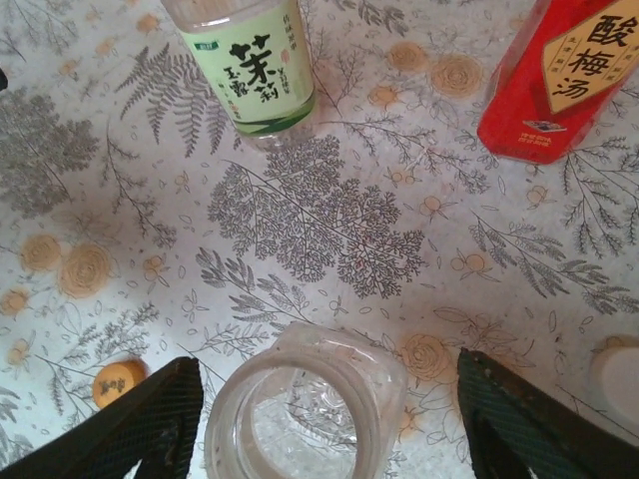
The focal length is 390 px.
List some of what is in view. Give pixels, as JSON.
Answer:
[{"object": "small clear bottle", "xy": [301, 420]}]

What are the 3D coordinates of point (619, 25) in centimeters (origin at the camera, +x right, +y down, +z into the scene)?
(11.8, -8.6, 15.3)

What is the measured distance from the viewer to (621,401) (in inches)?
8.09

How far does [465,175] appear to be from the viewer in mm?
263

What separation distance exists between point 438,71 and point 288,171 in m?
0.14

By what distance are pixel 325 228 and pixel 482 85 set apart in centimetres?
15.7

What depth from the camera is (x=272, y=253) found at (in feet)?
0.86

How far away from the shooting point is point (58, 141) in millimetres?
312

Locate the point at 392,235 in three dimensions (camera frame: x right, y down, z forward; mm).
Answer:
(47, -5, 257)

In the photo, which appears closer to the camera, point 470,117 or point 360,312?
point 360,312

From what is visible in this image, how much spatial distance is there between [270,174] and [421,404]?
7.14 inches

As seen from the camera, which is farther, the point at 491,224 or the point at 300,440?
the point at 491,224

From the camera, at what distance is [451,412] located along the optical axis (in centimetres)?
22.2

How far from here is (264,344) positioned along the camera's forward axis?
0.807 ft

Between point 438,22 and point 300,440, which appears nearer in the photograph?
point 300,440

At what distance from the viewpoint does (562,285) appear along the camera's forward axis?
23.5 centimetres

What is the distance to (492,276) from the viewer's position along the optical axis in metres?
0.24

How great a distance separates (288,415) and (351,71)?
246 millimetres
